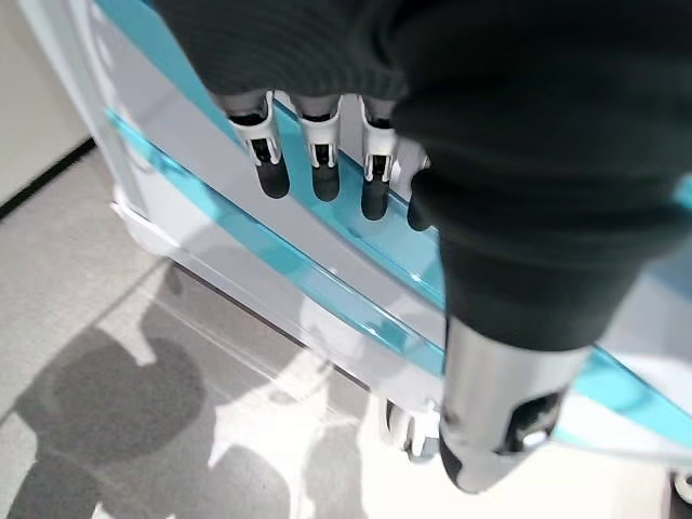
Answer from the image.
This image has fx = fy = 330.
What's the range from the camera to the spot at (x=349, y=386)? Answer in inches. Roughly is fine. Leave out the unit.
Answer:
25
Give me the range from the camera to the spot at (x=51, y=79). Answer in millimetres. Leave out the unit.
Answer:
484
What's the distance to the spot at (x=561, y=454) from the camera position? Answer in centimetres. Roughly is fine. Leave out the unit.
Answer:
78
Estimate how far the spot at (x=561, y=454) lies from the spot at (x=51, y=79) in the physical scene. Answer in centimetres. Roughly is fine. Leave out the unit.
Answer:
120
